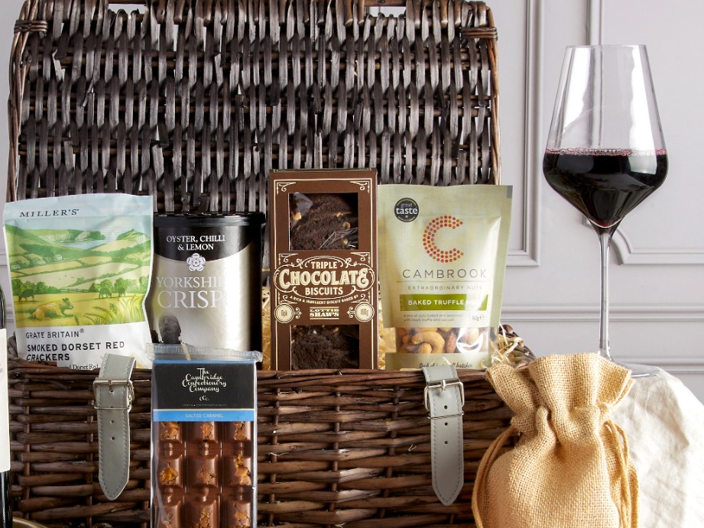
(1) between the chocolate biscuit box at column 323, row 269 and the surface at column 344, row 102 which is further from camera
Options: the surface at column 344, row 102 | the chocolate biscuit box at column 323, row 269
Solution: the surface at column 344, row 102
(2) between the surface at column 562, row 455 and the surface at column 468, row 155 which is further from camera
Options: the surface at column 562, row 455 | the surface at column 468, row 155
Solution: the surface at column 468, row 155
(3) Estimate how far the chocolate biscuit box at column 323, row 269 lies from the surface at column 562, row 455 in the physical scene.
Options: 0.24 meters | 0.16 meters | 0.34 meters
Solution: 0.24 meters
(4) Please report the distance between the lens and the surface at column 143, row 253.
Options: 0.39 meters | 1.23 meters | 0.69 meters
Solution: 1.23 meters
